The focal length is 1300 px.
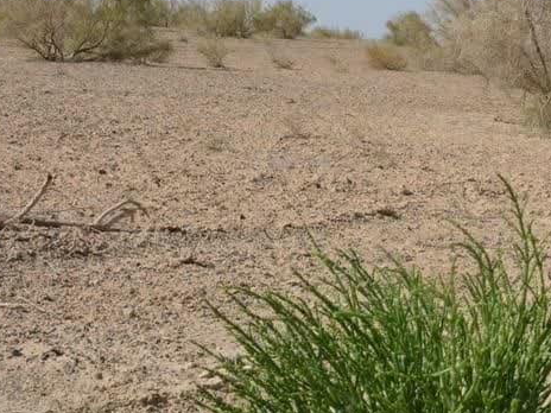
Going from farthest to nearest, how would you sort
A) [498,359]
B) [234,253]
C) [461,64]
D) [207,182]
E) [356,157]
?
[461,64] > [356,157] > [207,182] > [234,253] > [498,359]

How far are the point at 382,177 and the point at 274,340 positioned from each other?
26.3 ft

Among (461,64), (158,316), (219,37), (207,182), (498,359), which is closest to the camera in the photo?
(498,359)

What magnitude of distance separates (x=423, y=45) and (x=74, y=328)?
28.3 m

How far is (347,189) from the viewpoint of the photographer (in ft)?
36.8

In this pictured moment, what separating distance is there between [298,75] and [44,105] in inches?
400

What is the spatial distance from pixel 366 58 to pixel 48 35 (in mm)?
10505

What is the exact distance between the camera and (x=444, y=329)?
3.69m

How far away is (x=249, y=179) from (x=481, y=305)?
7899 mm

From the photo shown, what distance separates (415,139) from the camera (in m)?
15.4

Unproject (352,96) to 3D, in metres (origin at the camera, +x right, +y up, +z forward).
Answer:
(1.25, 1.79, 21.20)

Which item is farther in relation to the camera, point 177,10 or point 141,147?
point 177,10

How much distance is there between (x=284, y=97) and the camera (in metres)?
19.8

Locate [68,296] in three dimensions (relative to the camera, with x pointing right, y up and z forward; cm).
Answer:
(-111, -49, 721)

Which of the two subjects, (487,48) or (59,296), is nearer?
(59,296)

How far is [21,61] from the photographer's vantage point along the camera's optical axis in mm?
23237

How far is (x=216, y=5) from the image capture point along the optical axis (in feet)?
125

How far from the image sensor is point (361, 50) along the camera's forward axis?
3656 centimetres

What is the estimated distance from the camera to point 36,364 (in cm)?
593

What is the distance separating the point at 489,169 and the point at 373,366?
383 inches

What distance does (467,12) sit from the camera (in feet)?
69.7

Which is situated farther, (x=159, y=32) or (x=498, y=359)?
(x=159, y=32)

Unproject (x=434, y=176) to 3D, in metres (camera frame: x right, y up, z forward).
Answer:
(1.50, 0.29, 12.27)
